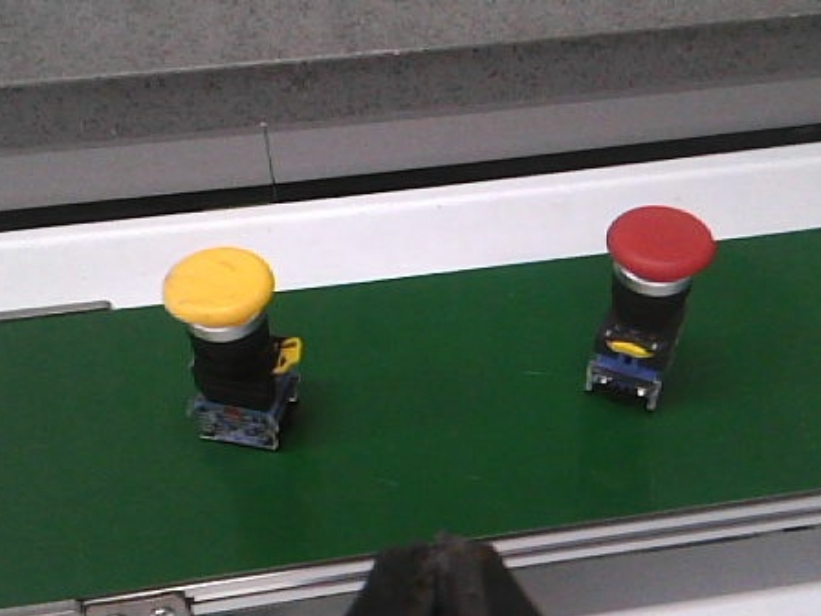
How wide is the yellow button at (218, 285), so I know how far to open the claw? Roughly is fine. Approximately 37 millimeters
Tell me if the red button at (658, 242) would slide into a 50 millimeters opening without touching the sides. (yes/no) Yes
